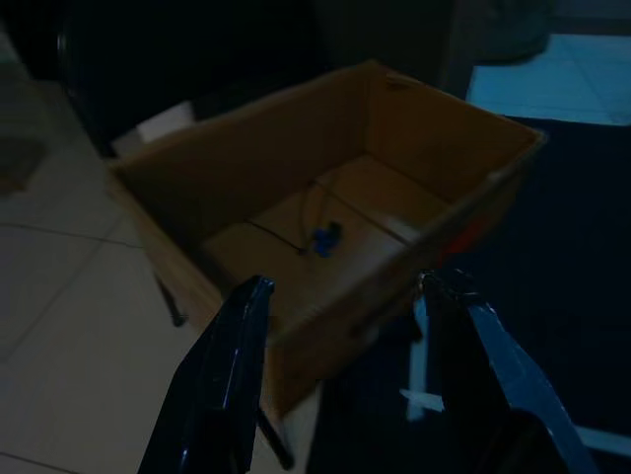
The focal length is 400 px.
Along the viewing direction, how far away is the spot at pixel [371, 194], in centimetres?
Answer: Estimated at 64.9 cm.
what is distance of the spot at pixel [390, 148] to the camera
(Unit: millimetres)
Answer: Around 665 mm.
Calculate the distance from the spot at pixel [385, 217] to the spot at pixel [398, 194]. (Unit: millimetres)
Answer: 63 mm or so.
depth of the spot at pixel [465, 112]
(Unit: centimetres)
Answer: I'd estimate 53.4 cm.
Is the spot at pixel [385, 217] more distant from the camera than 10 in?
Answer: Yes.
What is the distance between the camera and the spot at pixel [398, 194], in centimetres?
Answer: Roughly 64.9 cm from the viewpoint.
